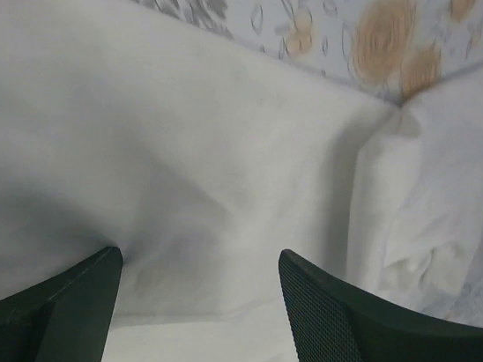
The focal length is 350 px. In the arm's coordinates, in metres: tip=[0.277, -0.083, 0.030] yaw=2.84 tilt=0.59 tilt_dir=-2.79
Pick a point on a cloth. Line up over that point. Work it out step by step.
Cloth: at (419, 220)
Where the gripper would land: (178, 235)
Error right in the picture ≈ 0.178 m
Error up in the picture ≈ -0.035 m, ignoring height (the point only appears above the landing spot because of the viewpoint)
Picture right, in the arm's axes = (cos(yaw), sin(yaw)) = (cos(2.84), sin(2.84)) = (-0.955, 0.297)
Picture up, in the arm's axes = (-sin(yaw), cos(yaw)) = (-0.297, -0.955)
Move = error right × picture right + error up × picture up = 0.178 × (-0.955, 0.297) + (-0.035) × (-0.297, -0.955) = (-0.160, 0.086) m
New position = tip + move = (0.277, -0.083) + (-0.160, 0.086) = (0.117, 0.003) m
Distance to move = √((-0.160)² + 0.086²) = 0.182 m
Lined up before the move (within 0.02 m)? 0.182 ≥ 0.02, so no
